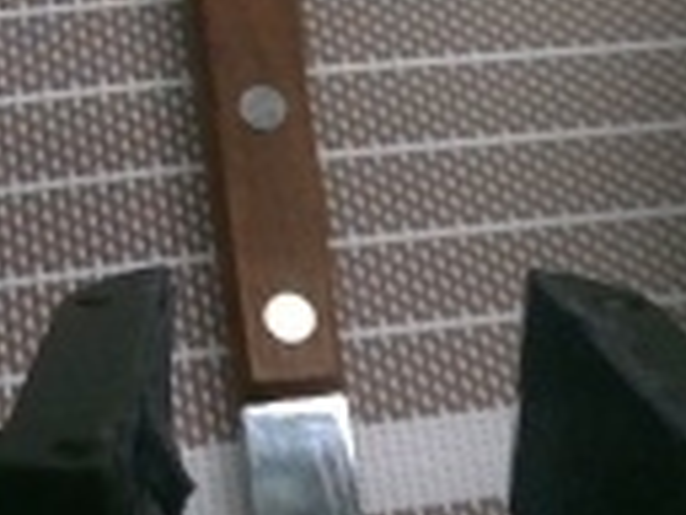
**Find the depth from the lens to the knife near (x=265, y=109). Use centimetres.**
14.9

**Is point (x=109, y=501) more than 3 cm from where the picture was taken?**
Yep

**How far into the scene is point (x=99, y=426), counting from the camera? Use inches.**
3.0

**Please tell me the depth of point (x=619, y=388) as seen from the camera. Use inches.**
3.5

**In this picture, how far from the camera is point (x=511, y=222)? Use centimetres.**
16.4

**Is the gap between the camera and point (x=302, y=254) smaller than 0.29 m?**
Yep

